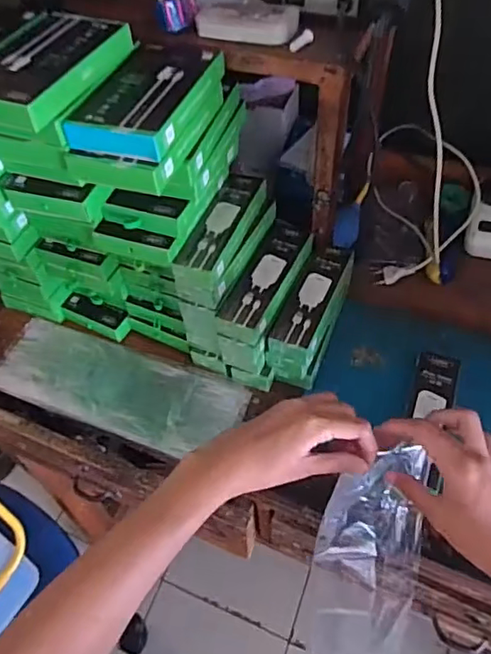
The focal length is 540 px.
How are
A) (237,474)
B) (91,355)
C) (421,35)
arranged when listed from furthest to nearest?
(421,35) → (91,355) → (237,474)

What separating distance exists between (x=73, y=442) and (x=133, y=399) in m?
0.081

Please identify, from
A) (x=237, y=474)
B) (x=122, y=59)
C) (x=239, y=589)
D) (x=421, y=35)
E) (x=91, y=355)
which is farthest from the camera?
(x=239, y=589)

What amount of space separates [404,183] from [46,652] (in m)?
0.701

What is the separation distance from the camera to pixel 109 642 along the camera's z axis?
0.363 meters

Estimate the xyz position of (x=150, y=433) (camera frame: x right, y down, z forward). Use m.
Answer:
(-0.104, 0.113, 0.594)

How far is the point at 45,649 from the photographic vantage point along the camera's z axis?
33.7 cm

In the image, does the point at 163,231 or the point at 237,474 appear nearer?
the point at 237,474

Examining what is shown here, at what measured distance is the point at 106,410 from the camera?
0.612m

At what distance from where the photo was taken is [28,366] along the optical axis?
0.646 meters

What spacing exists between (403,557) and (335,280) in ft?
0.936

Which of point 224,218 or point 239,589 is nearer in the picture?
point 224,218

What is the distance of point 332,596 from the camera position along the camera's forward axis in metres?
1.179

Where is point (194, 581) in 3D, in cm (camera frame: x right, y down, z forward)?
(-11.1, 53.2, 118.9)

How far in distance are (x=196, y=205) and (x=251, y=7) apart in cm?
19.6

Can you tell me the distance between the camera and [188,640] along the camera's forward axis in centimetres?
114.6

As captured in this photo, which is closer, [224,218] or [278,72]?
[278,72]

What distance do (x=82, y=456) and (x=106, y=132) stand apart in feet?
1.164

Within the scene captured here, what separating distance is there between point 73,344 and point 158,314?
4.74 inches

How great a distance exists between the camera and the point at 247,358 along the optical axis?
1.917ft

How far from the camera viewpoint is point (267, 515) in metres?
0.579

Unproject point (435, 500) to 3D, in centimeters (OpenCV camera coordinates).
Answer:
(13.7, 12.4, 40.8)

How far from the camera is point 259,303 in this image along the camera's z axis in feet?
1.869
